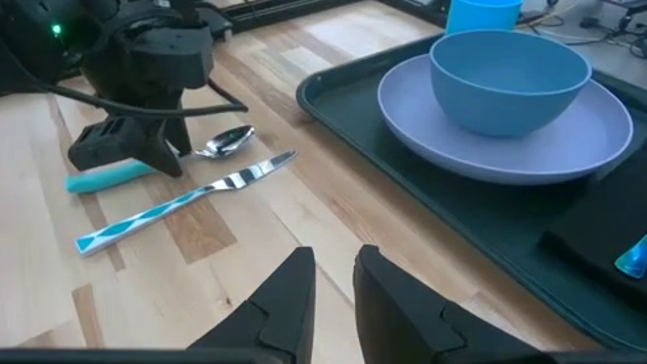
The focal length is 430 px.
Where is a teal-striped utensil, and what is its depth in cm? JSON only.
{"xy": [90, 243], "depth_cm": 35.8}
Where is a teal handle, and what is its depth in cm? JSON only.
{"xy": [90, 182], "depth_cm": 41.3}
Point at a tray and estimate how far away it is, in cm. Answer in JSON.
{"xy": [520, 210], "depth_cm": 38.0}
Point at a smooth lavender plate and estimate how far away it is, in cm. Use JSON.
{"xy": [560, 153], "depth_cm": 41.5}
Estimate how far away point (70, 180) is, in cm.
41.2
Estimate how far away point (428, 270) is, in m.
0.337
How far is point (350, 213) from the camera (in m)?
0.386
